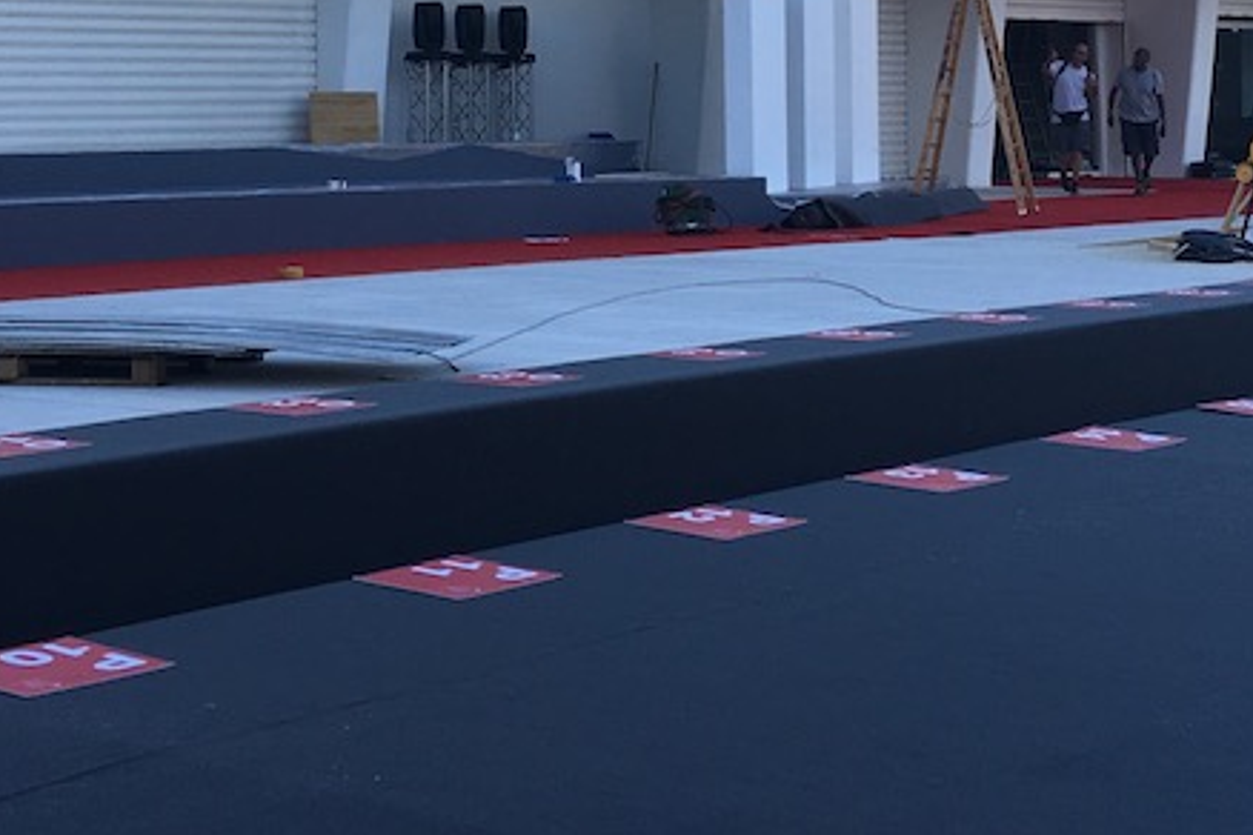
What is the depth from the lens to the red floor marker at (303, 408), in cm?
675.0
